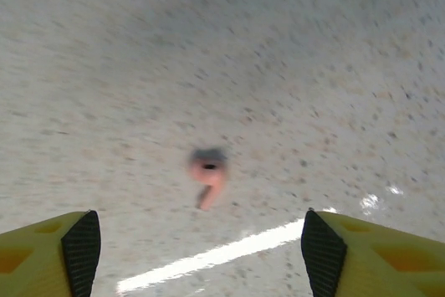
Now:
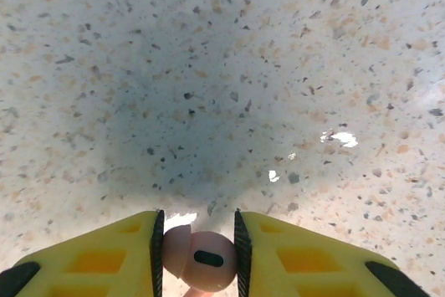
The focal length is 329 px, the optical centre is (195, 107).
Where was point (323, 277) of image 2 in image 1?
on the gripper
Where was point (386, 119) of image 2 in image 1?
[360, 135]
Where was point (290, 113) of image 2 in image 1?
[303, 125]
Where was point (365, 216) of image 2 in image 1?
[346, 193]
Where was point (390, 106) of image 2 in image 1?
[362, 128]
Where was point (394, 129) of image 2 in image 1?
[365, 141]
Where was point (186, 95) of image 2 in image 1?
[247, 109]
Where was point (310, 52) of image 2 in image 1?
[316, 93]
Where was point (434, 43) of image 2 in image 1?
[389, 94]
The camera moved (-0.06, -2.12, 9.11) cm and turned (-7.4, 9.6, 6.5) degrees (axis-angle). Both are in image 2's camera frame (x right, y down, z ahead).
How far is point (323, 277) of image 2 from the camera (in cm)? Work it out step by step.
Same point in image 1: it moves with the camera, so can't triangulate
Estimated depth: about 5.8 cm
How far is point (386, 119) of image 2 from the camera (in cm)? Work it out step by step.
Same point in image 1: (360, 135)
Lens distortion: small
With the camera's turn undone = (360, 135) rotated by (7.4, -9.6, -6.5) degrees = (296, 77)
Shift in x = 296 - 386 = -90 px
Pixels from centre = 296 - 195 = 101 px
Depth = (focal length * move right - pixels from centre * move ahead) / shift = (329 * (-0.06) - 101 * 9.11) / (-90) = (-19.74 - 920.11) / (-90) = -939.85 / (-90) = 10.4 cm
